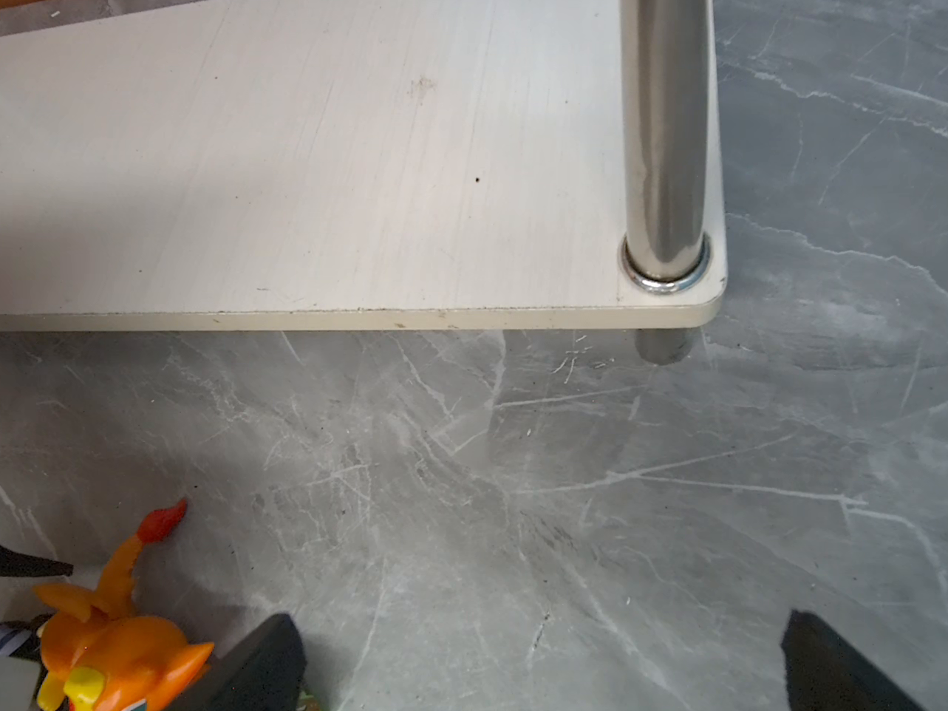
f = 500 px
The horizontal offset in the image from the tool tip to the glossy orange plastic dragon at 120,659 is 16.3 cm left.
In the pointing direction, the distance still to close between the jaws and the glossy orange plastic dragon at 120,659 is 5.9 cm.
